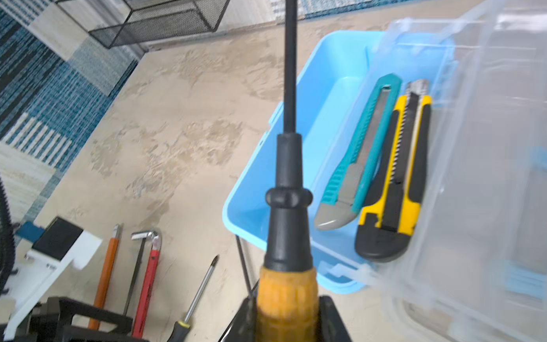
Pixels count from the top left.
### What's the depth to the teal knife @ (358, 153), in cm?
22.7 cm.

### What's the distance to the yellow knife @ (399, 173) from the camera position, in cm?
It's about 20.1 cm away.

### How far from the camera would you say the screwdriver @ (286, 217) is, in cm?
I'd estimate 8.0 cm.

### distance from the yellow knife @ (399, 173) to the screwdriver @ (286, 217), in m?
They're about 0.154 m apart.

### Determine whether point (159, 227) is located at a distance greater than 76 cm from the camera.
Nope.

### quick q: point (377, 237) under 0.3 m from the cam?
Yep.

